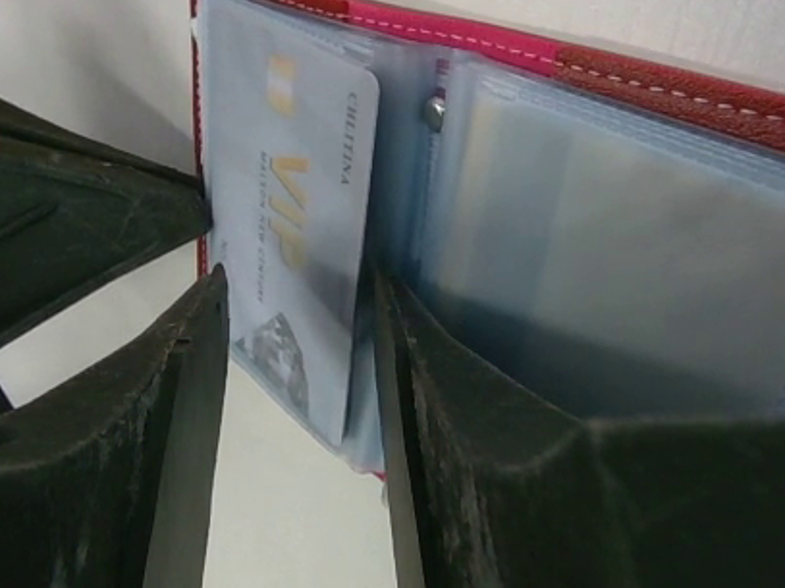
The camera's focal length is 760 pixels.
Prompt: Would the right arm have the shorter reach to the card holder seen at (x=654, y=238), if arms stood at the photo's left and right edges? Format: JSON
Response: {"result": "yes"}

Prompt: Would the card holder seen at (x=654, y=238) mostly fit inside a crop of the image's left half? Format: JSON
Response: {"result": "no"}

